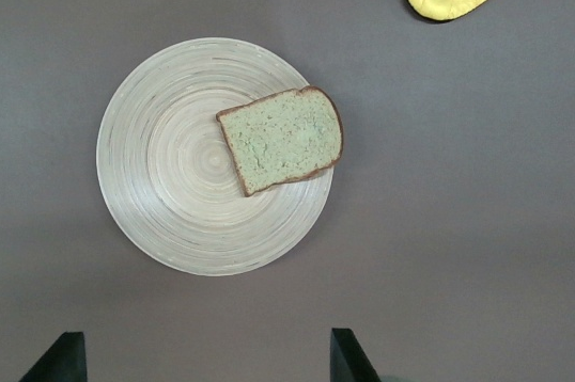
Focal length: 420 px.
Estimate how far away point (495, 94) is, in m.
0.538
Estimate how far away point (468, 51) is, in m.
0.535
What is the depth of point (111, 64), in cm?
54.7
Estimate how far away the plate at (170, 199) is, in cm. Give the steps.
Physical size ≈ 30.0 cm
Opposite edges: (177, 43), (243, 272)
Size in the image = √((243 - 177)² + (272 - 43)²) = 238 px
Distance from the camera = focal length × physical size / size in the image = 420 × 30.0 / 238 = 52.9 cm
